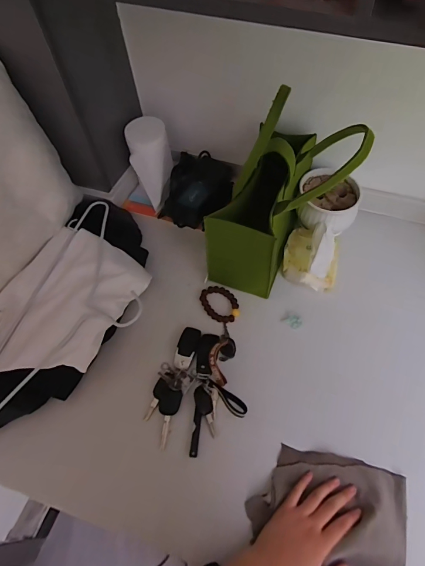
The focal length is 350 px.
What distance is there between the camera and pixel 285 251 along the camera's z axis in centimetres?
71.5

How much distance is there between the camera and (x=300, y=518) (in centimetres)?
51.1

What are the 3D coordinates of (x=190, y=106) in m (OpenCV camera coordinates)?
(-0.049, -0.406, 0.749)

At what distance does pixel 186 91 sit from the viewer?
727 millimetres

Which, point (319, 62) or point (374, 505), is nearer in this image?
point (374, 505)

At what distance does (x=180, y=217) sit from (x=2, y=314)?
35.2 cm

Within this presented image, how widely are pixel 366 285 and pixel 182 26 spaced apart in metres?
0.64

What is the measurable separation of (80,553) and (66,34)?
1.44m

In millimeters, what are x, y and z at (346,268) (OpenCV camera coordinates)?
(276, -34, 688)

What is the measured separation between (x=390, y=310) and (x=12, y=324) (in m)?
0.67

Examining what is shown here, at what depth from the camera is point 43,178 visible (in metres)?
0.63

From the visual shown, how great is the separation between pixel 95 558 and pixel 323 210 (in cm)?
129.8

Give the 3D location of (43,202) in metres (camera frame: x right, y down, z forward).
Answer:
(-0.299, -0.152, 0.646)

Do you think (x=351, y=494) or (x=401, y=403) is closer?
(x=351, y=494)

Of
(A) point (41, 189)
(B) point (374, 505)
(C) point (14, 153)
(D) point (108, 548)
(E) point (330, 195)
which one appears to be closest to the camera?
(B) point (374, 505)

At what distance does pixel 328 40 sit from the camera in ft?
1.94

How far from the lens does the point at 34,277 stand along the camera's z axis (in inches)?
25.83

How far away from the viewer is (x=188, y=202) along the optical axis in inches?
28.79

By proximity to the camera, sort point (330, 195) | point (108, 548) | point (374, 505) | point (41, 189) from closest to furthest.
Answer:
point (374, 505) → point (41, 189) → point (330, 195) → point (108, 548)

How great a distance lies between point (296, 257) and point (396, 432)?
0.35 meters

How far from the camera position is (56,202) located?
2.200 ft

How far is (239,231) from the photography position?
0.57 meters

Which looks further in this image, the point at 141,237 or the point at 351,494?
the point at 141,237
